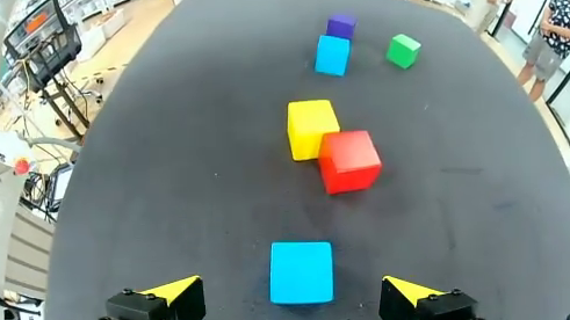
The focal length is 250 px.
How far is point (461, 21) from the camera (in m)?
0.403
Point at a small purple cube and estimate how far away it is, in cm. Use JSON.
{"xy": [341, 26], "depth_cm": 24.0}
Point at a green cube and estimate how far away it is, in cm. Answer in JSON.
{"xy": [403, 51], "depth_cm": 23.1}
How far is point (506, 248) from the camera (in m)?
0.153
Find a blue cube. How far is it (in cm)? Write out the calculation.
Pixel: (300, 263)
Opposite edges: (301, 242), (301, 304)
Size in pixels = 304 - 242 = 62 px
Actual size ≈ 3.0 cm
Distance = focal length * actual size / size in pixels = 250 * 3.0 / 62 = 12.1 cm
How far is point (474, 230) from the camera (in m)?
0.159
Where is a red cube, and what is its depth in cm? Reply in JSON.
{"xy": [348, 159], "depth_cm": 14.3}
